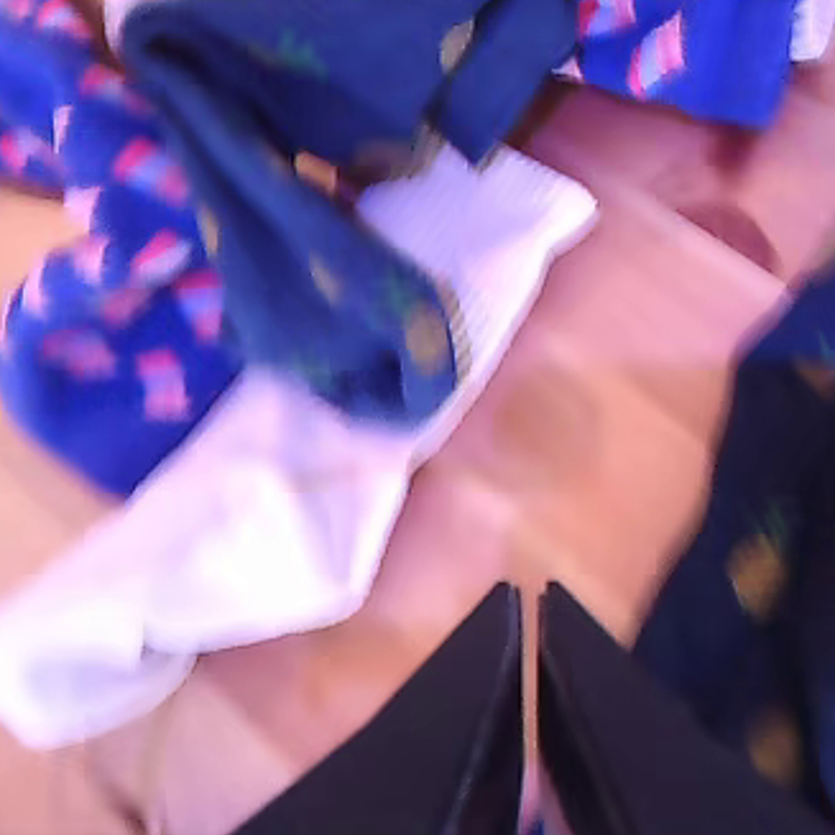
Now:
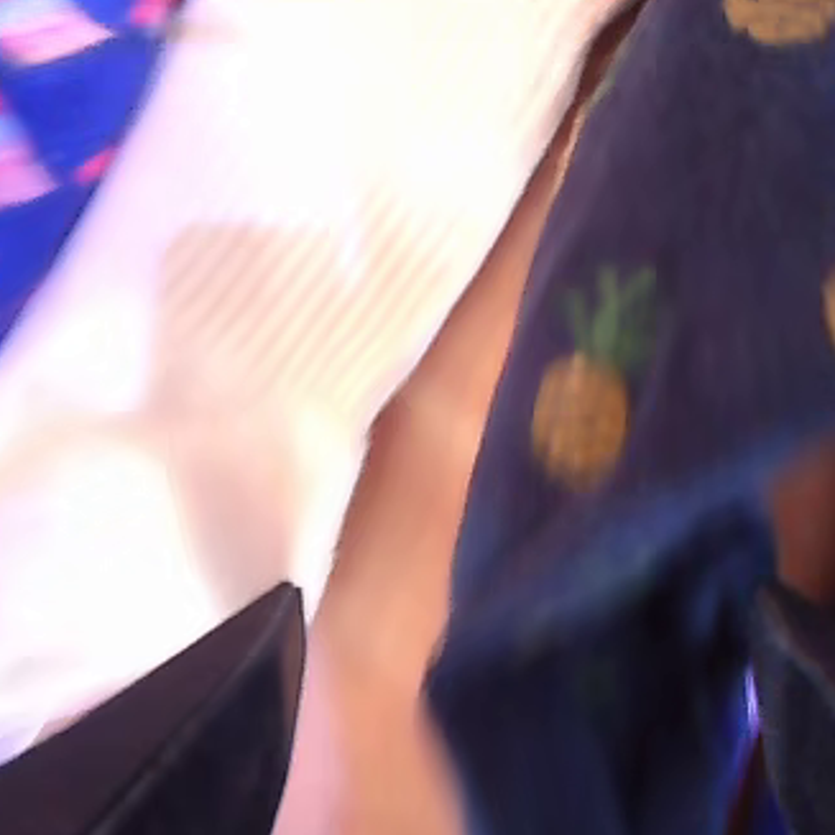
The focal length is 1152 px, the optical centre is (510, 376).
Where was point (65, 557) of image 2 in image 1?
[216, 532]
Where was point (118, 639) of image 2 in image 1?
[238, 590]
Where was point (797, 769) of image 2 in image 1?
on the gripper
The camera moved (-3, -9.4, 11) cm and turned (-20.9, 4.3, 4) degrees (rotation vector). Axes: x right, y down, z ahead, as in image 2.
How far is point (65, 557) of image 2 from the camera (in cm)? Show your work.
Match in image 1: (216, 532)
Lens distortion: small
Corrected for the turn = (216, 532) rotated by (20.9, -4.3, -4) degrees = (113, 129)
Parallax in y = 129 - 557 = -428 px
Pixels from centre = 129 - 376 = -247 px
Depth = (focal length · move down - pixels from centre · move ahead) / parallax = (1152 · (-9.4) - (-247) · 11) / (-428) = (-10828.8 - (-2717)) / (-428) = -8111.8 / (-428) = 19.0 cm
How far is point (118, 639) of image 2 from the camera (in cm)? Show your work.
Match in image 1: (238, 590)
Lens distortion: small
Corrected for the turn = (238, 590) rotated by (20.9, -4.3, -4) degrees = (146, 187)
Parallax in y = 187 - 639 = -452 px
Pixels from centre = 187 - 376 = -189 px
Depth = (focal length · move down - pixels from centre · move ahead) / parallax = (1152 · (-9.4) - (-189) · 11) / (-452) = (-10828.8 - (-2079)) / (-452) = -8749.8 / (-452) = 19.4 cm
